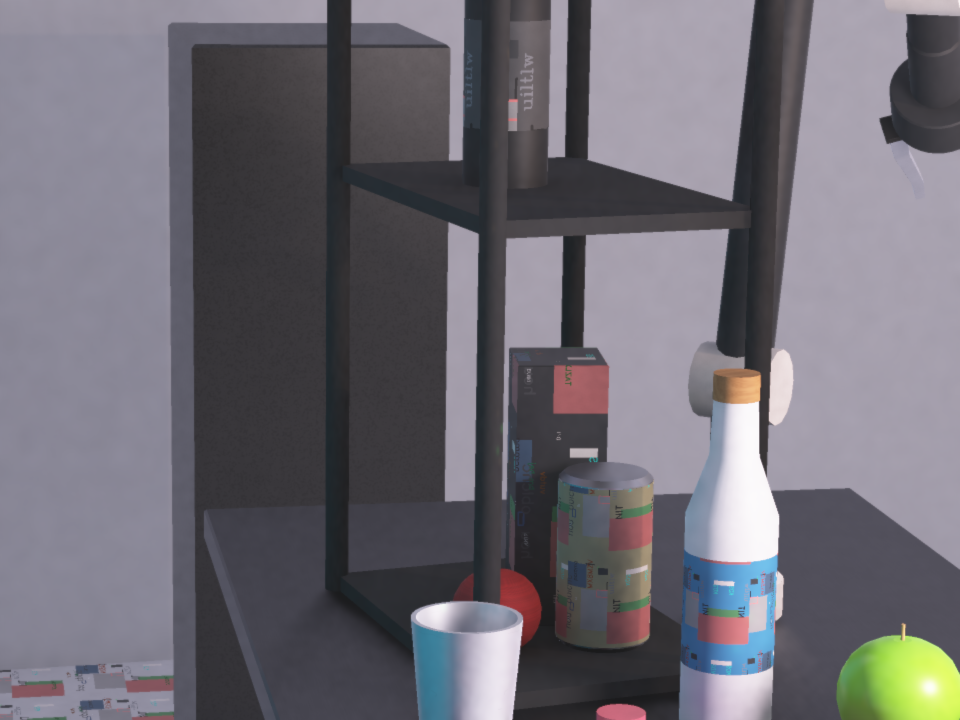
(1) Which one is less deep in the scene, point [192, 695] or point [591, 667]?
Solution: Point [591, 667].
(2) depth of the box @ [546, 447]
Solution: Approx. 6.0 feet.
(3) which one closer to camera, point [905, 660] or point [537, 630]?
Solution: Point [905, 660].
(4) Please determine how far apart the box @ [546, 447] and the bottle @ [730, 566] are.
Solution: Approx. 0.7 feet.
(5) Depth of the bottle @ [730, 566] from the viewer?
Solution: Approx. 5.4 feet.
(6) I'd like the distance from the camera to the can @ [604, 556].
Solution: Approx. 5.8 feet.
